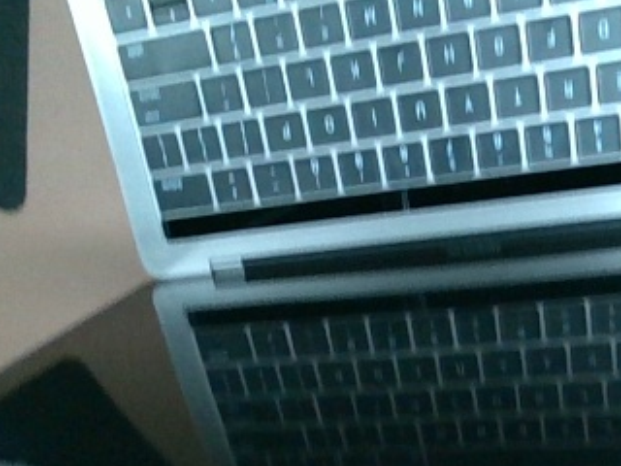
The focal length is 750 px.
Point [187, 70] — depth?
a) 0.146 metres
b) 0.218 metres
c) 0.324 metres
-> c) 0.324 metres
For my depth test, please say which of point [28, 457] and point [402, 35] is the farther object.
a) point [28, 457]
b) point [402, 35]
-> b) point [402, 35]
Along the viewing direction, how far away is point [546, 136]?
a) 0.162 metres
b) 0.053 metres
c) 0.093 metres
d) 0.282 metres
-> d) 0.282 metres
What's the as-the-crow-flies distance from point [402, 35] to point [32, 321]?
a) 0.230 metres
b) 0.125 metres
-> a) 0.230 metres
Which is the far one, point [375, 131] or point [32, 321]?
a) point [32, 321]
b) point [375, 131]
-> a) point [32, 321]
How far is point [150, 327] to point [187, 70]?
a) 0.504 metres
b) 0.107 metres
c) 0.233 metres
-> b) 0.107 metres
Work out how far point [150, 327] is from the camera's viewpoint.
a) 0.131 metres
b) 0.286 metres
-> b) 0.286 metres
